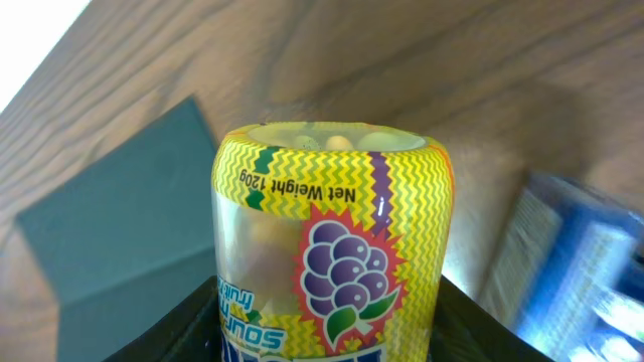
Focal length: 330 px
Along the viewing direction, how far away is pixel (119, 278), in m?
about 0.22 m

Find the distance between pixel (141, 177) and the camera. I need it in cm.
about 20 cm

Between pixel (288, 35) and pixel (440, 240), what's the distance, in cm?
about 12 cm

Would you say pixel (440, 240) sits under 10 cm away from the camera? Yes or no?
yes

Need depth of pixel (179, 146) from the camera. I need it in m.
about 0.18 m

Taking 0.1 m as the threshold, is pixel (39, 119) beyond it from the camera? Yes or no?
yes

